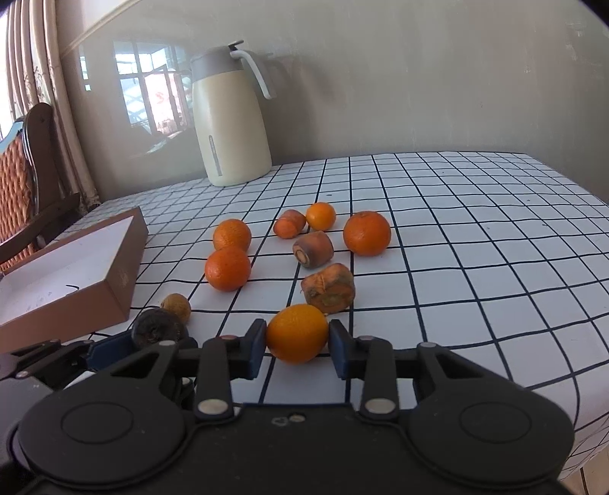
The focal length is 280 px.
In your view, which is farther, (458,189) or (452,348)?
(458,189)

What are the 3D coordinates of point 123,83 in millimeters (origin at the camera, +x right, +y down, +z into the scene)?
(-477, -475, 550)

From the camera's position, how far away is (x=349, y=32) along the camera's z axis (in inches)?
17.33

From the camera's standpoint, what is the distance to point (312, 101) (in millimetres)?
538

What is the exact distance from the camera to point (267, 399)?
0.147 m

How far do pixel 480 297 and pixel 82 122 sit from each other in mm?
1034

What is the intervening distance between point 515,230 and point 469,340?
0.173 metres

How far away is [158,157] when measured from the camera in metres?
0.659

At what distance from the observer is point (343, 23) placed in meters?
0.430

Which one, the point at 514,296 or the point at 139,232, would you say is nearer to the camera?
the point at 514,296

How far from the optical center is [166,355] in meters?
0.080

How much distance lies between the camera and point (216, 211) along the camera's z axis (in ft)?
1.375

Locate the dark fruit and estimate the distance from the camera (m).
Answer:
[158, 328], 0.171 m

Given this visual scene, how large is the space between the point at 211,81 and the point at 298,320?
48.0 centimetres

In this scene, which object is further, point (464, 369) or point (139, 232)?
point (139, 232)

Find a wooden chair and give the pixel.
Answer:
(34,171)

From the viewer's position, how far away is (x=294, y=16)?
43.4 centimetres

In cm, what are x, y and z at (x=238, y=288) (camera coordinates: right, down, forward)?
(-5.3, 2.6, 24.4)

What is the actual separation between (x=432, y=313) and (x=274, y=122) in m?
0.543
